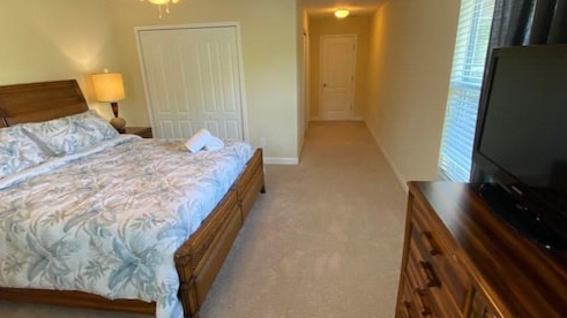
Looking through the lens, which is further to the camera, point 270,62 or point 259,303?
point 270,62

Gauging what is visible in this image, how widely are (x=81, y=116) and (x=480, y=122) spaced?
142 inches

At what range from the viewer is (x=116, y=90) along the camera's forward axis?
3883 millimetres

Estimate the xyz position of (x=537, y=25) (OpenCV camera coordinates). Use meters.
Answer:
(1.08, -0.57, 1.34)

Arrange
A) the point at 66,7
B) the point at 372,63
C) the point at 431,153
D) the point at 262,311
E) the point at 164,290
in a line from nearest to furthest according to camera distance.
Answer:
the point at 164,290, the point at 262,311, the point at 431,153, the point at 66,7, the point at 372,63

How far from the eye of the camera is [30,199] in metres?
1.94

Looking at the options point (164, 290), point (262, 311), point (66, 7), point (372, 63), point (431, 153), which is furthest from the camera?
point (372, 63)

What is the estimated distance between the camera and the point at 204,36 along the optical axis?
14.4 feet

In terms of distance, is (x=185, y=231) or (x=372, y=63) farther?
(x=372, y=63)

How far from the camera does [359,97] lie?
7793 mm

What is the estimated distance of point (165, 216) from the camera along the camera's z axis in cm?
174

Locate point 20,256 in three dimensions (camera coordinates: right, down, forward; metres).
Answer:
(-1.53, 0.57, 1.81)

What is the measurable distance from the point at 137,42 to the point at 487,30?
429 cm

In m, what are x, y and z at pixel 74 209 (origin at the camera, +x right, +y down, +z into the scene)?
(-1.22, 0.29, 1.82)

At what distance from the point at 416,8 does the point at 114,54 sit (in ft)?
13.2

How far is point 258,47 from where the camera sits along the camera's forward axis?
14.2ft

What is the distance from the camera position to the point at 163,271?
1622mm

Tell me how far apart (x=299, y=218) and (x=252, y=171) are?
2.18 ft

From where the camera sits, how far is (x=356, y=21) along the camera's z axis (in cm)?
725

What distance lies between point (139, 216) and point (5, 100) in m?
2.30

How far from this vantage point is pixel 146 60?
4601 millimetres

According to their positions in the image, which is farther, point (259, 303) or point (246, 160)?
point (246, 160)

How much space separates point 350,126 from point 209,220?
5704 mm
